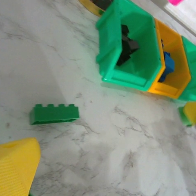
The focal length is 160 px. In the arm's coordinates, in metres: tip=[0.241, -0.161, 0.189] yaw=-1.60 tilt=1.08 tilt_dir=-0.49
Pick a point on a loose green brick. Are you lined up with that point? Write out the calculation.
Loose green brick: pixel (54, 114)
Going straight down, the gripper lands at: (39, 155)
Error right in the picture ≈ 0.001 m
Error up in the picture ≈ 0.054 m
Picture right, in the arm's axes = (cos(yaw), sin(yaw)) = (cos(-1.60), sin(-1.60)) = (-0.029, -1.000)
Picture up, in the arm's axes = (-sin(yaw), cos(yaw)) = (1.000, -0.029)
Move = error right × picture right + error up × picture up = 0.001 × (-0.029, -1.000) + 0.054 × (1.000, -0.029) = (0.054, -0.003) m
New position = tip + move = (0.241, -0.161) + (0.054, -0.003) = (0.295, -0.164) m
Length of the move = √(0.054² + (-0.003)²) = 0.054 m
Lined up (within 0.02 m)? 0.054 ≥ 0.02, so no
